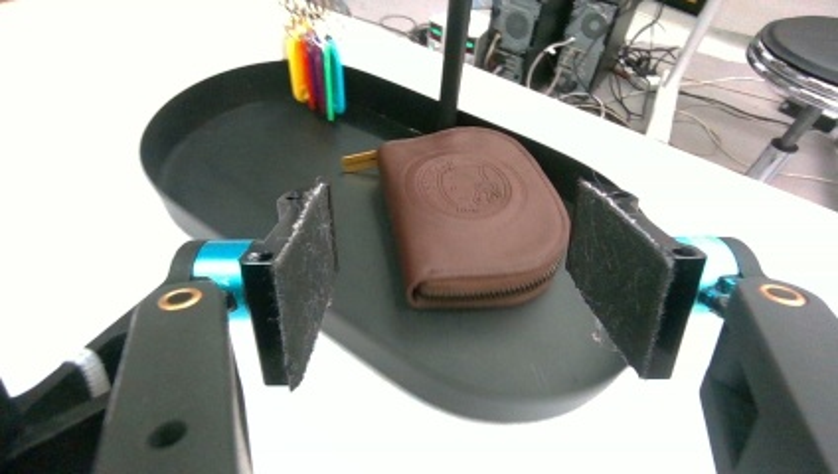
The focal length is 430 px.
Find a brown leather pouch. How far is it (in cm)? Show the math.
Position in the image: (475, 206)
Endpoints: (394, 234), (559, 200)
Span in the image = √((559 − 394)² + (234 − 200)²) = 168 px
True span ≈ 8.5 cm
Depth = focal length × true span ÷ span in the image = 430 × 8.5 ÷ 168 = 21.8 cm
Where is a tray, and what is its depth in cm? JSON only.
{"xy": [510, 364], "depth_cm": 18.9}
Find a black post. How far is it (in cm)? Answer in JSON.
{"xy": [455, 44], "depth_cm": 22.6}
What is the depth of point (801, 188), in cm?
128.6
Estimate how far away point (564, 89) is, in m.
1.557
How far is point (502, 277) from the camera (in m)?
0.192
